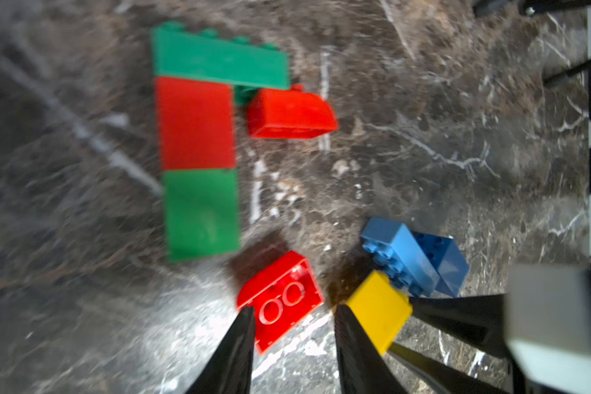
[request] Suppose the loose red brick near (x=282, y=302) stays put and the dark blue brick near (x=444, y=261) is blown toward it. Would the dark blue brick near (x=444, y=261) drift to the right in the photo?
A) yes B) no
[reply] B) no
[request] Suppose you list the objects from nearest to farthest relative to the camera. Is the lighter green brick near (x=202, y=213) listed earlier than the dark blue brick near (x=444, y=261)?
A) no B) yes
[reply] B) yes
[request] A tool is carried from the dark blue brick near (x=444, y=261) straight over to the orange-red brick near (x=290, y=112). Does it head right or left in the picture?
A) left B) right
[reply] A) left
[request] Under the convention that brightness falls off with distance from the lens in a depth image, which object shows up more dimly, the lighter green brick near (x=202, y=213) or the dark blue brick near (x=444, y=261)?
A) the dark blue brick B) the lighter green brick
[reply] A) the dark blue brick
[request] If the camera pans right, will the lighter green brick near (x=202, y=213) drift toward the middle of the frame?
A) yes B) no
[reply] B) no
[request] Treating the picture as a map oriented with north at the top, which is further south: the loose red brick near (x=282, y=302) or the long dark green brick near (x=219, y=60)?
A) the loose red brick B) the long dark green brick
[reply] A) the loose red brick
